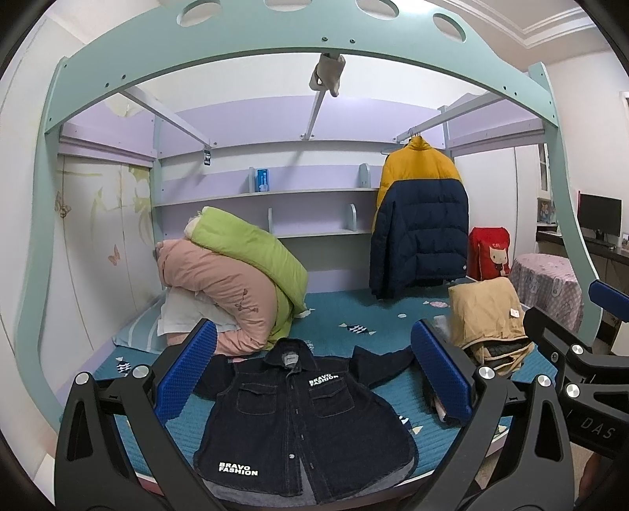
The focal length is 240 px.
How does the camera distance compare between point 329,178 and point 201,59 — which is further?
point 329,178

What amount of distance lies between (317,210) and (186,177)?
0.806 metres

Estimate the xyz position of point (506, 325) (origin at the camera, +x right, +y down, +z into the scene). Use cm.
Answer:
(49.0, 18.6, 45.2)

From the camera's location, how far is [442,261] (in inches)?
44.35

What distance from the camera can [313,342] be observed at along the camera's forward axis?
942 millimetres

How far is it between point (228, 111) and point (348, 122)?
2.311 ft

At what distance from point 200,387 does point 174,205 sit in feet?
3.507

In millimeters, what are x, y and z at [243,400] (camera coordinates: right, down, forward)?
(-212, 441, 602)

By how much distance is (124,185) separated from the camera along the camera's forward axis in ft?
2.895

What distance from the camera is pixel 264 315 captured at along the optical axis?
2.770 feet

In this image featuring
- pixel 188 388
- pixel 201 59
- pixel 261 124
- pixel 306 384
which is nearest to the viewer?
pixel 188 388

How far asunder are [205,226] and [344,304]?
81.1cm

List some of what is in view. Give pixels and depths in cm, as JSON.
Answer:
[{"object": "hanging puffer jacket", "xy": [420, 219], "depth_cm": 110.4}, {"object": "bed", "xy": [346, 326], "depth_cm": 106.4}]

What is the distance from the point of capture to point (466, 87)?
4.099ft

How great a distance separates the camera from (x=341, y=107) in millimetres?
1228

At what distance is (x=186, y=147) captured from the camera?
1.187 metres

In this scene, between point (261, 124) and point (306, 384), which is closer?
point (306, 384)

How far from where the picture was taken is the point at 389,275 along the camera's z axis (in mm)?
1130
